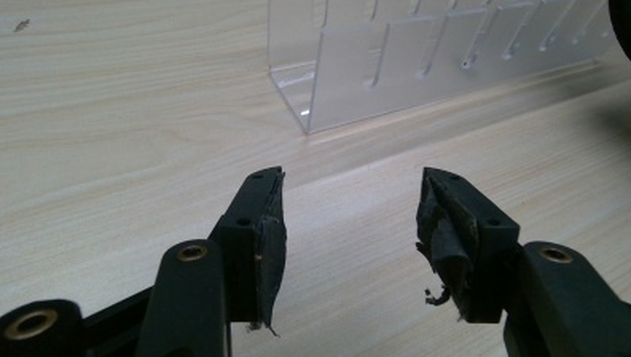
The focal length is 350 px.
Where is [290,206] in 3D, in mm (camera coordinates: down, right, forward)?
(15, -13, 180)

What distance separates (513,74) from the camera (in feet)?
0.832

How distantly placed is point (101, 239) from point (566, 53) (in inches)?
13.27

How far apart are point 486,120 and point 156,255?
22.5 centimetres

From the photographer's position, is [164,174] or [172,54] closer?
[164,174]

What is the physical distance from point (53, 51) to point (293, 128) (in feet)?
0.561

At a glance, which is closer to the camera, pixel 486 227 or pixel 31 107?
pixel 486 227

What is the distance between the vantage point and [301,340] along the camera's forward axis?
142mm

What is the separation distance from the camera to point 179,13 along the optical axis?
0.277 metres

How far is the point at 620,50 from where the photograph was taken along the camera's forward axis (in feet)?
1.091

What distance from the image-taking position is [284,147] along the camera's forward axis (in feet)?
0.669

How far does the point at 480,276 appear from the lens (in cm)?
7.5

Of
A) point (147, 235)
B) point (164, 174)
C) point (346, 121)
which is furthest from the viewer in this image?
point (346, 121)

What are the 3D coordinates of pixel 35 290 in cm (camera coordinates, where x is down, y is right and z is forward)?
(4.6, -11.4, 14.2)

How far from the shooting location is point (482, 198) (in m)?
0.085

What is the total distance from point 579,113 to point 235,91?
0.259 metres

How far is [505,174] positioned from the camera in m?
0.212

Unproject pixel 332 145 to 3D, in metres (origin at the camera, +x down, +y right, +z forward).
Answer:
(-0.020, 0.010, 0.210)

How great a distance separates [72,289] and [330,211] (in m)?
0.118

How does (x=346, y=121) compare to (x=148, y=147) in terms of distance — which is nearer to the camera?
(x=148, y=147)

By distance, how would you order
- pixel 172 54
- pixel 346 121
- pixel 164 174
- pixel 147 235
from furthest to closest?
1. pixel 172 54
2. pixel 346 121
3. pixel 164 174
4. pixel 147 235

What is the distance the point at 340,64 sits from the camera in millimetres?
174

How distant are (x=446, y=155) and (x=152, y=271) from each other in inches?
6.94
